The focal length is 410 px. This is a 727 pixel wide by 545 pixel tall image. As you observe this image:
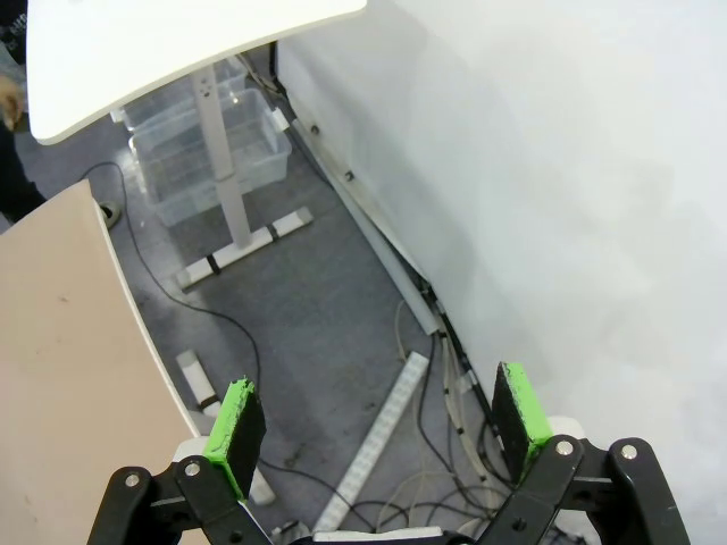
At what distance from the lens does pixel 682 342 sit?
52.6cm

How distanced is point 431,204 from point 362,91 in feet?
1.237

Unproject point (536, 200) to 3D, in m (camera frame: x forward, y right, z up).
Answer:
(0.728, 0.328, 0.153)

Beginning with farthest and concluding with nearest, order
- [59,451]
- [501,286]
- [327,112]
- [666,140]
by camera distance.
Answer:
[327,112] > [501,286] > [666,140] > [59,451]

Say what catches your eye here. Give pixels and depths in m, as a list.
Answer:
- table leg [228,183]: 0.943 m

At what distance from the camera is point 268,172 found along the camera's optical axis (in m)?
1.293

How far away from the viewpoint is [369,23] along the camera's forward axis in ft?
2.986

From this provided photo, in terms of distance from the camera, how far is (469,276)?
100.6 centimetres

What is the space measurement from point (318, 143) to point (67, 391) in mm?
1230

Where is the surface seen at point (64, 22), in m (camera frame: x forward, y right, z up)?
(0.527, -0.588, 0.506)

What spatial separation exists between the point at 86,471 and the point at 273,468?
78.7cm

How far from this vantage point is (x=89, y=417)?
325mm

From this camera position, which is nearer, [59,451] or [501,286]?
[59,451]

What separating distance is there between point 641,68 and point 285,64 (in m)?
1.322

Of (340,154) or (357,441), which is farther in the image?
(340,154)

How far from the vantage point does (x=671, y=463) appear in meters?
0.597

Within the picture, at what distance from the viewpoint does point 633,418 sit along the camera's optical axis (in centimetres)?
67.4

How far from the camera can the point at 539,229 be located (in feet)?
2.470
